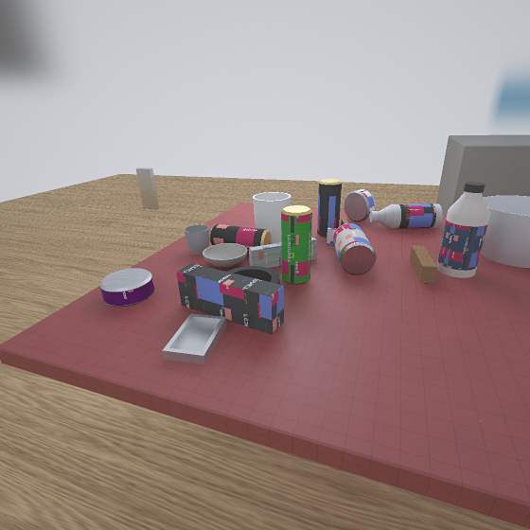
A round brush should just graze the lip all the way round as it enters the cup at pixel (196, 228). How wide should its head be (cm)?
5

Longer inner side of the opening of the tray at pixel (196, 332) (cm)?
7

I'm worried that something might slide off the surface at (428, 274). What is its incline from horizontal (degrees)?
90

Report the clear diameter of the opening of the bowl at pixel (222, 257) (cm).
9

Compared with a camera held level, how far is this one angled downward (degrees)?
24

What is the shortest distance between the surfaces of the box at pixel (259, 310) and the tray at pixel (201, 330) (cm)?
1

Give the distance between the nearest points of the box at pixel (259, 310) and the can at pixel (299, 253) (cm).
11

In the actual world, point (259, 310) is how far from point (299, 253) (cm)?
15

